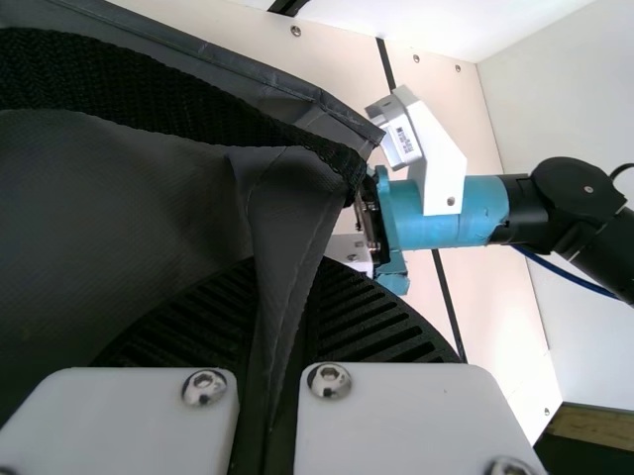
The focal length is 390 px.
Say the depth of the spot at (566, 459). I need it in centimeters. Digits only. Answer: 189.0
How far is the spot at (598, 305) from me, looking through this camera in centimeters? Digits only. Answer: 66.0
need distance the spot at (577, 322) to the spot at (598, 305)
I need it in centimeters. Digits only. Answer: 5.0
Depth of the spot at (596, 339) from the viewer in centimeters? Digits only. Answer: 67.2
